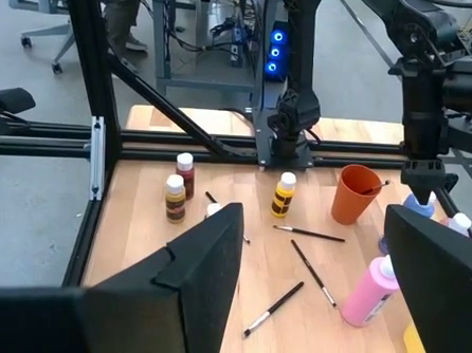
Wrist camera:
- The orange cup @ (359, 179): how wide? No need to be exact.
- 7cm
